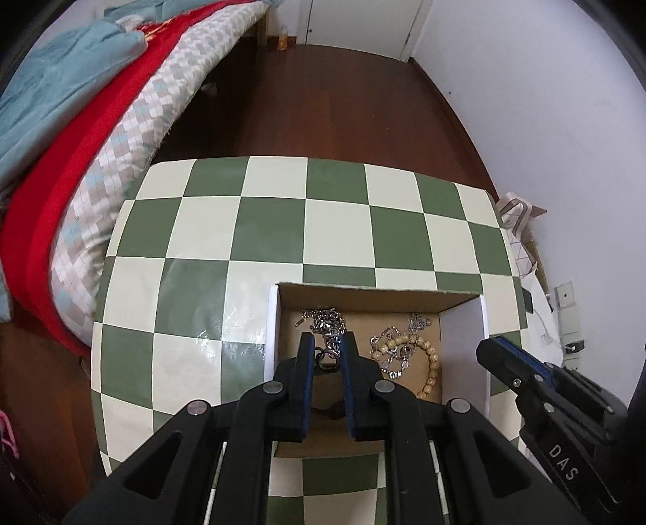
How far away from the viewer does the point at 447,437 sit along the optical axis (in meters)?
0.061

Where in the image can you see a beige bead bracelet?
(433, 363)

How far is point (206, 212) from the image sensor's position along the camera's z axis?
24.3cm

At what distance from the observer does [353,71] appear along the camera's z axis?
1.175 m

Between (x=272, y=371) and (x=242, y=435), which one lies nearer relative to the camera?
(x=242, y=435)

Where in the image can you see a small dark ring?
(326,359)

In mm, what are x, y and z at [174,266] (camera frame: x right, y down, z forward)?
(-153, -8, 218)

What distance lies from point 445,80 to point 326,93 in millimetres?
802

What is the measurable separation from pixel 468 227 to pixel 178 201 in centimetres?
37.1

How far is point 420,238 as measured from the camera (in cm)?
27.4

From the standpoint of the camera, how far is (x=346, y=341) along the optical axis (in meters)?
0.112

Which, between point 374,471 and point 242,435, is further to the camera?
point 374,471

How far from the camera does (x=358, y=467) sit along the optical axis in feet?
0.596

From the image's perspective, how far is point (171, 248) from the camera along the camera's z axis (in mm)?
223

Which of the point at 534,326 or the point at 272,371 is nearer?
the point at 272,371

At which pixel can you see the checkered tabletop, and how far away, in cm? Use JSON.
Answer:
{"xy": [306, 225], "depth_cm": 25.5}

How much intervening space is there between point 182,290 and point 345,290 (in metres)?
0.158

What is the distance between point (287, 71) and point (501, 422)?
1.681m

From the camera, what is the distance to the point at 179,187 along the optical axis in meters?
0.248

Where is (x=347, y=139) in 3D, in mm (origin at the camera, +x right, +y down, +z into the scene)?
(93, -557, 914)
